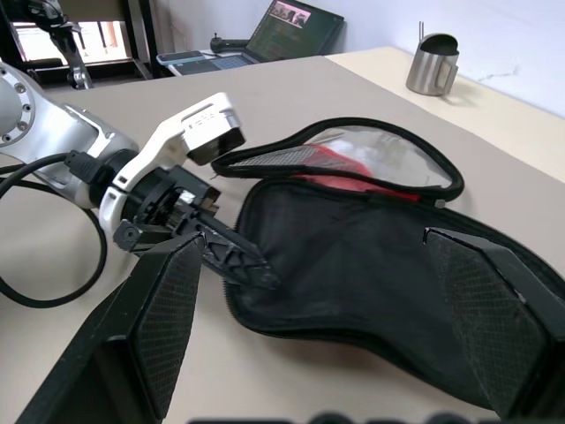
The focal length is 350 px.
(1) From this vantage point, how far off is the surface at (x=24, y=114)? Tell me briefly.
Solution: It's about 0.25m away.
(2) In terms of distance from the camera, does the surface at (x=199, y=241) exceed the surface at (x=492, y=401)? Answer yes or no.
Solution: Yes.
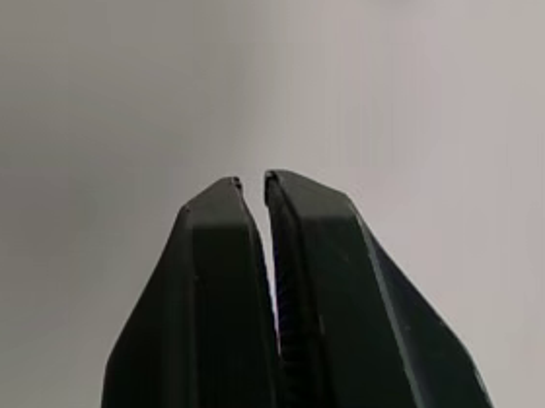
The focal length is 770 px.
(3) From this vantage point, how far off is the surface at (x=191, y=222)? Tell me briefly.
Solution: It's about 0.08m away.
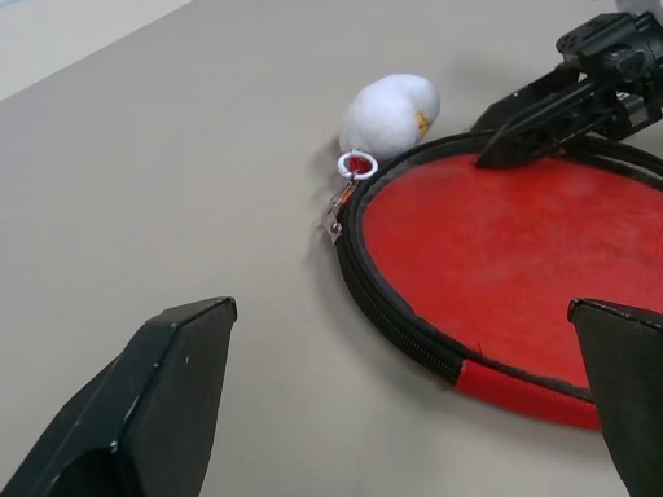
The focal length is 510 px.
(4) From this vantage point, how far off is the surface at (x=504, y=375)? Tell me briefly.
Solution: It's about 0.18m away.
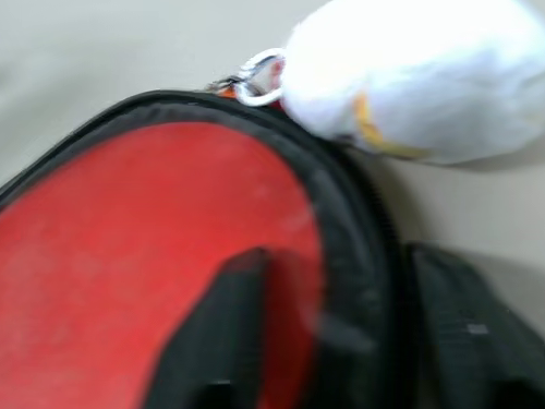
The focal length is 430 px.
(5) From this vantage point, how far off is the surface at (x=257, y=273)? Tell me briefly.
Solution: It's about 0.09m away.
